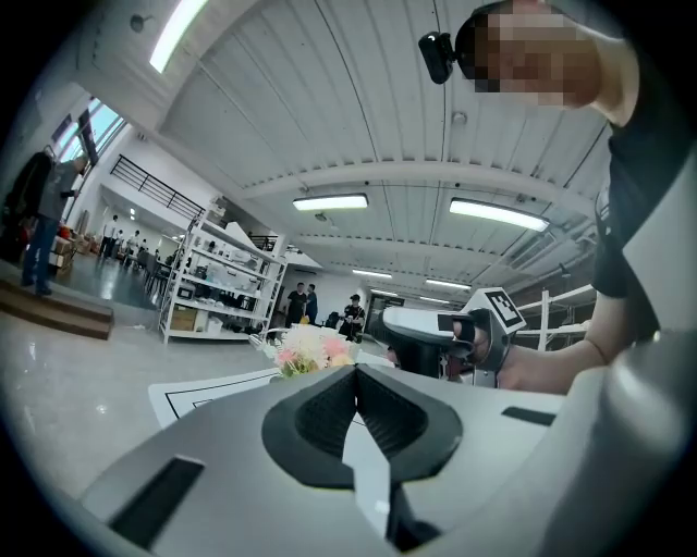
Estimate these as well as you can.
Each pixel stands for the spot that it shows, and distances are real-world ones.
how far between point (230, 330) and point (406, 213)
Answer:
3.9 m
How far is point (358, 238) away from point (449, 268)?
Answer:
2.5 m
Out of point (330, 244) and point (406, 213), which one is the farther away?
Answer:
point (330, 244)
Is the distance from the camera to point (230, 330) smaller than the distance from the camera to point (449, 268)?
Answer:
yes
Please compare point (358, 238) and point (361, 137) and say which is nearer to the camera.
Answer:
point (361, 137)
Could you check if point (420, 134) is closer to the camera than 2 m?
Answer:
yes
